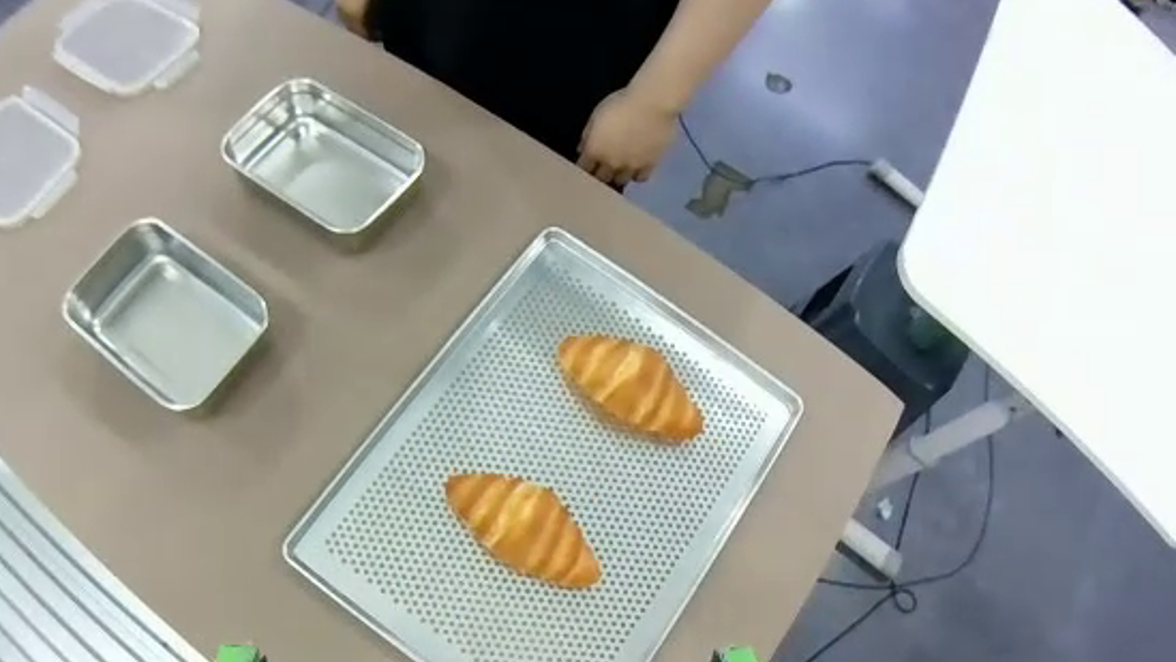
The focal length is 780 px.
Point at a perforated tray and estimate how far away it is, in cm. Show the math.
Pixel: (549, 658)
Edge pixels: (412, 387), (693, 591)
Apparent span = sqrt((693 - 412)**2 + (591 - 387)**2) = 347 px
Physical span ~ 30.8 cm
Depth = focal length * physical span / apparent span = 780 * 30.8 / 347 = 69.2 cm
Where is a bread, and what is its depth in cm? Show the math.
Pixel: (517, 519)
Edge pixels: (473, 474), (584, 585)
Apparent span = sqrt((584 - 473)**2 + (585 - 474)**2) = 157 px
Physical span ~ 12.9 cm
Depth = focal length * physical span / apparent span = 780 * 12.9 / 157 = 64.1 cm
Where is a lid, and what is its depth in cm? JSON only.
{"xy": [131, 41], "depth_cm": 78.7}
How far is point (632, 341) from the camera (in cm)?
67.9
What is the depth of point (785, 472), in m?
0.698
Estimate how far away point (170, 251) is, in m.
0.697
